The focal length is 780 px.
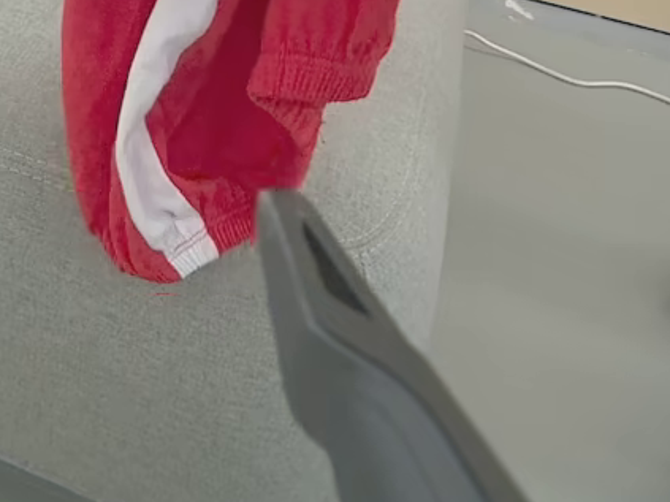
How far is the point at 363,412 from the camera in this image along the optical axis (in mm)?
102

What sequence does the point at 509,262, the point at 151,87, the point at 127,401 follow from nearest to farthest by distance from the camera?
the point at 151,87 < the point at 127,401 < the point at 509,262

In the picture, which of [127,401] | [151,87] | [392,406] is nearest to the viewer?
[392,406]

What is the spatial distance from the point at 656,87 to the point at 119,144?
47.82 inches

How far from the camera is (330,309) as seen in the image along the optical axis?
4.40 inches

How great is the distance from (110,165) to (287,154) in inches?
3.06

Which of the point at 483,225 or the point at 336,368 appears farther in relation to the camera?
the point at 483,225

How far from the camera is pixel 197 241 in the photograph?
13.99 inches

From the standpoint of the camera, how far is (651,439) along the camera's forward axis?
80.8cm

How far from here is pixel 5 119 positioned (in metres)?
0.37

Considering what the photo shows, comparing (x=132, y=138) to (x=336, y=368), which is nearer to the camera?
(x=336, y=368)

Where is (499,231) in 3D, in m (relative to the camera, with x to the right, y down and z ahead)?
(0.183, -0.025, 0.977)

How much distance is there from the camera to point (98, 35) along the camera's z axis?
29.3 centimetres

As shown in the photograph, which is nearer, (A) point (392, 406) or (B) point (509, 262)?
(A) point (392, 406)

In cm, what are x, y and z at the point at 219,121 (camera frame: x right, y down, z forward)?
(-4.9, -5.8, 33.8)

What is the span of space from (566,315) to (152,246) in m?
0.64

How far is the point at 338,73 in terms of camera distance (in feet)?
1.03

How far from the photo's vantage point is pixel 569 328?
88.8 cm

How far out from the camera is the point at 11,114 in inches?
14.71

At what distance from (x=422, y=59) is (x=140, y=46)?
0.931 feet

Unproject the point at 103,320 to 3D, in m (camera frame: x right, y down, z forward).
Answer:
(-0.116, 0.037, 0.386)

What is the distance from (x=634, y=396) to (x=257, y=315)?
559 mm

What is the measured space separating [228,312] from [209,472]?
0.11 metres
